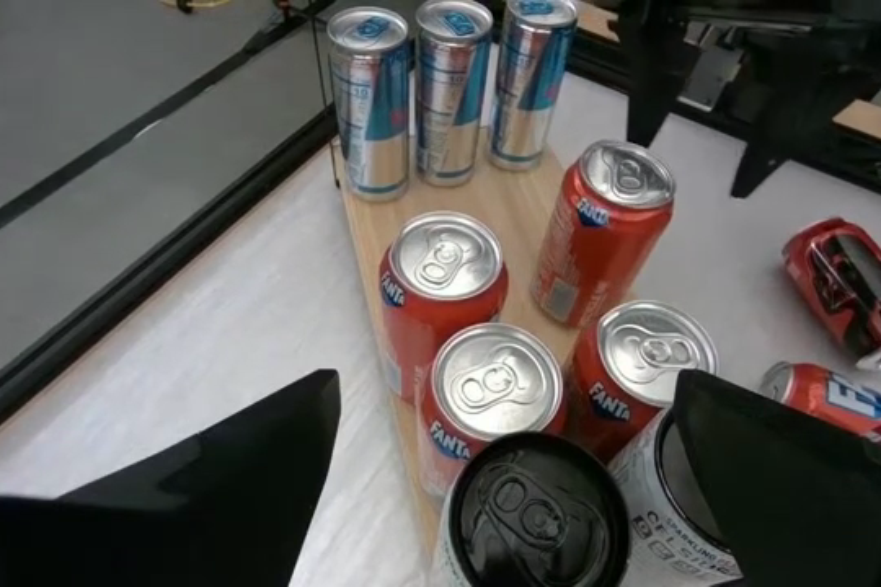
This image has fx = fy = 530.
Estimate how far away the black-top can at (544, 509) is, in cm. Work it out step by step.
Physical size ≈ 5.4 cm
Opposite edges: (446, 509), (625, 509)
Apparent size = 625 − 446 = 179 px
Distance = focal length × physical size ÷ apparent size = 530 × 5.4 ÷ 179 = 16.0 cm
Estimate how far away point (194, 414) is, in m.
0.366
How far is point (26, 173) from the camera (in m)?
1.672
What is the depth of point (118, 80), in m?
1.967
